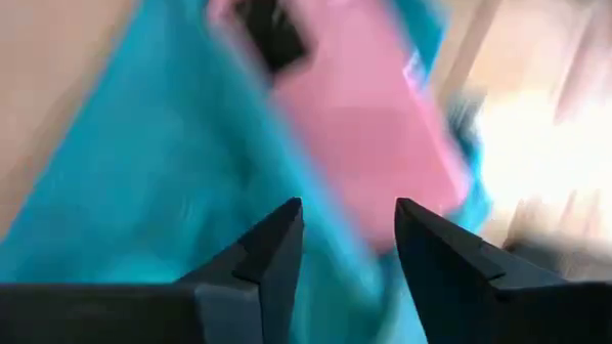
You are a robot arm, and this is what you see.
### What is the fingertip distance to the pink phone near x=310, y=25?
11.1 cm

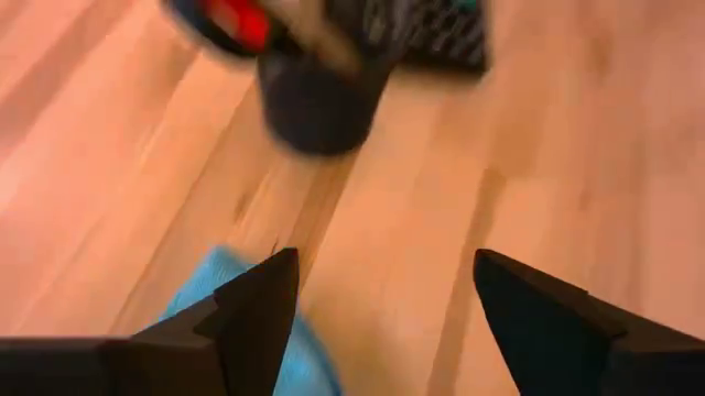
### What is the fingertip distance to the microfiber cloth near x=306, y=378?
13.8 cm

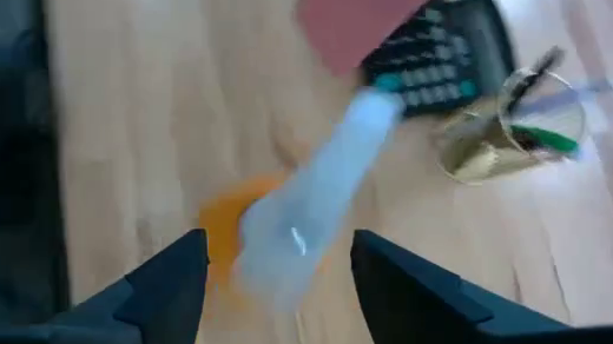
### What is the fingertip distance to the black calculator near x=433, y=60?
37.0 cm

